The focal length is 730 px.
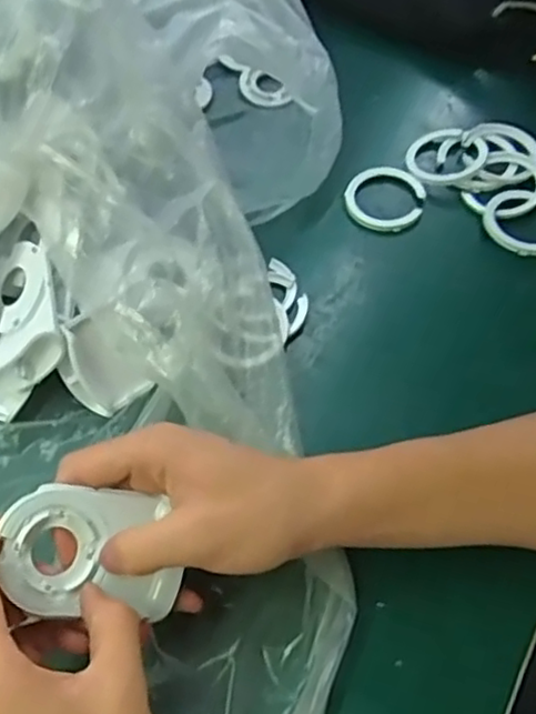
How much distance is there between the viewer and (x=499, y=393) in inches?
17.12

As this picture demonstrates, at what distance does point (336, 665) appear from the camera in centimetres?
31.9

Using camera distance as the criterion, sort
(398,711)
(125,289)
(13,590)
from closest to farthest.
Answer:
(13,590)
(398,711)
(125,289)

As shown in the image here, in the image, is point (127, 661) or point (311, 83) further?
point (311, 83)

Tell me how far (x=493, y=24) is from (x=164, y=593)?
44.0 centimetres

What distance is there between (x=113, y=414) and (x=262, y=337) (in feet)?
0.321

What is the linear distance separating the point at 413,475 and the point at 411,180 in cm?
25.4

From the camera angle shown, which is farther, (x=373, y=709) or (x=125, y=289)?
(x=125, y=289)

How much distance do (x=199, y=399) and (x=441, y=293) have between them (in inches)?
6.68

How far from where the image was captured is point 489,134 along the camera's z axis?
524mm

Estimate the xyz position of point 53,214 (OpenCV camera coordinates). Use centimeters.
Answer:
(-11.9, -7.8, 40.4)

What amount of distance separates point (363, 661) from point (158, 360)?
177 millimetres

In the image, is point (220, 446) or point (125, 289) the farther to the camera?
point (125, 289)

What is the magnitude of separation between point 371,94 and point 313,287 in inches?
7.65

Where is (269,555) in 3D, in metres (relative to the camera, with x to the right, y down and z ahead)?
(0.000, 0.085, 0.308)

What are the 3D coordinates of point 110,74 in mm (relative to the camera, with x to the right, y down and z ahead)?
(-98, -173, 458)

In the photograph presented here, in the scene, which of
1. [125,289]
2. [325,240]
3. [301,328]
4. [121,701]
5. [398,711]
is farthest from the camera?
[325,240]

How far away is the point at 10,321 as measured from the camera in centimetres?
40.4

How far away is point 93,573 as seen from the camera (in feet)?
1.020

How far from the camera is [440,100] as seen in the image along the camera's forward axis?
56.4cm

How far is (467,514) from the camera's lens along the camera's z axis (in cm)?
33.2

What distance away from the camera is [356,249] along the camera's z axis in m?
0.483

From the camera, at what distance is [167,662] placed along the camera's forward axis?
0.334 m
